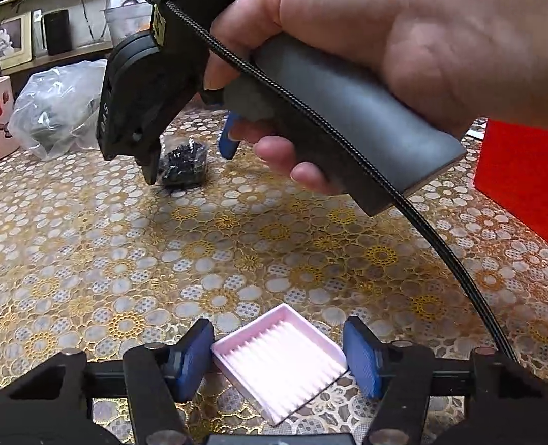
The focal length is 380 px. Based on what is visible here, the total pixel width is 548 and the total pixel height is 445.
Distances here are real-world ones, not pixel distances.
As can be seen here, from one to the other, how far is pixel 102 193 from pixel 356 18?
0.25 meters

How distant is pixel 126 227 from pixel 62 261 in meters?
0.05

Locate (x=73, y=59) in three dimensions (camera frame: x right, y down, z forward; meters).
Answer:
(-0.827, -0.680, 1.316)

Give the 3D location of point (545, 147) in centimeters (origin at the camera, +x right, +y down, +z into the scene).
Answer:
(18.8, -5.4, 21.3)

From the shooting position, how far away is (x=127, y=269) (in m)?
0.21

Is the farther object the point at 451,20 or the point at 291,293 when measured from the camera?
the point at 291,293

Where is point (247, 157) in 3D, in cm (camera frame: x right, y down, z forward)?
(-2.3, -5.9, 33.8)

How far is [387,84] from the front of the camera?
4.32 inches

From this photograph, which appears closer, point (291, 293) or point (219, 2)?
point (219, 2)

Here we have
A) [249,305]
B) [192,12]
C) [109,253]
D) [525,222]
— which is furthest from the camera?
[525,222]

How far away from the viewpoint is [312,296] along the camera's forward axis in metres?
0.19

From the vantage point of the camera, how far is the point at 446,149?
0.334 ft

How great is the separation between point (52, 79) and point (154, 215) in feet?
0.80

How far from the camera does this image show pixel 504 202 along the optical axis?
0.26 m

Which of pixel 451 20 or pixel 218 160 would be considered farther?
pixel 218 160

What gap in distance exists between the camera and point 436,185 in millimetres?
295

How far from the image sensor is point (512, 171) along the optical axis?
0.25 m

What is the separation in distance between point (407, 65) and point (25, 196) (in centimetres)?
33.0

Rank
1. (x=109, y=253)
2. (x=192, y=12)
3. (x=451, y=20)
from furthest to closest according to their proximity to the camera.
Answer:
(x=109, y=253), (x=192, y=12), (x=451, y=20)

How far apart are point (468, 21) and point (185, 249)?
193 millimetres

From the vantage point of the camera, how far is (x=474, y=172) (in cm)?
31.8

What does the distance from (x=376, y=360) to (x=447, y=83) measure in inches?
3.22

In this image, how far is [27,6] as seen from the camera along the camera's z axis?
1.33 meters
